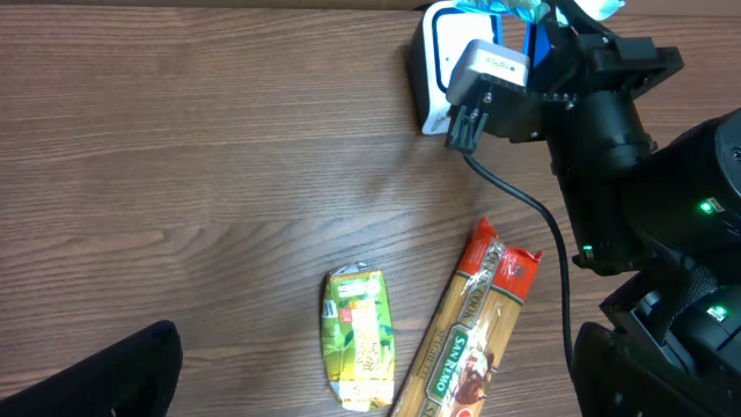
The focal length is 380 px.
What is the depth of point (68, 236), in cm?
37.2
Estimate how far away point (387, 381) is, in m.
0.368
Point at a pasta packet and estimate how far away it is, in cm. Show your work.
Pixel: (452, 377)
Opposite edges: (434, 315), (505, 345)
Apparent size = √((505 − 434)² + (345 − 315)²) = 77 px
Physical size ≈ 8.0 cm
Distance = focal length × physical size ÷ apparent size = 380 × 8.0 ÷ 77 = 39.5 cm
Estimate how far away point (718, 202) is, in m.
0.164
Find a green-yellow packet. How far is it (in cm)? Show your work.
Pixel: (356, 314)
Opposite edges: (322, 337), (393, 337)
Apparent size = 393 − 322 = 71 px
Physical size ≈ 7.2 cm
Distance = focal length × physical size ÷ apparent size = 380 × 7.2 ÷ 71 = 38.5 cm
